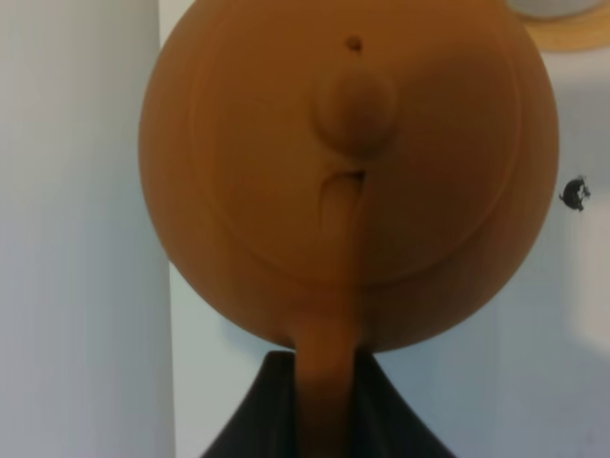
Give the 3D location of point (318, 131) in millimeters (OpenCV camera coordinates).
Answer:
(1, -17, 99)

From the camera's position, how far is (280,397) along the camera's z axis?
9.8 cm

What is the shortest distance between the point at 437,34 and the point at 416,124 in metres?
0.016

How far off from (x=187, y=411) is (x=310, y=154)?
209 millimetres

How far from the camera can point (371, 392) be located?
0.329ft

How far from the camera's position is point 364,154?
0.099 metres

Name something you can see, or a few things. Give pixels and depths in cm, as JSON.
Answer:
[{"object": "brown teapot", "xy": [353, 172], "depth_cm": 10.0}]

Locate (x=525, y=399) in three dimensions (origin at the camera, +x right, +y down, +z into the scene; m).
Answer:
(0.061, 0.047, 0.166)

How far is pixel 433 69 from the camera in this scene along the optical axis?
0.328 feet

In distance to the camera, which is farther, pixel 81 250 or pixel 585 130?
pixel 81 250

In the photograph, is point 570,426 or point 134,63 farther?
point 134,63

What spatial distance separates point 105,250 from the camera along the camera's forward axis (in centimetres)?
30.5

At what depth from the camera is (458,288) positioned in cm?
10.5

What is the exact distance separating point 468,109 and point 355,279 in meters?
0.035

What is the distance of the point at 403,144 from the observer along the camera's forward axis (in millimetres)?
100

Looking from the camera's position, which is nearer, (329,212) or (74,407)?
(329,212)

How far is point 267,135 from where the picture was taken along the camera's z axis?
9.9cm

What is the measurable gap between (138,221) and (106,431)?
107mm
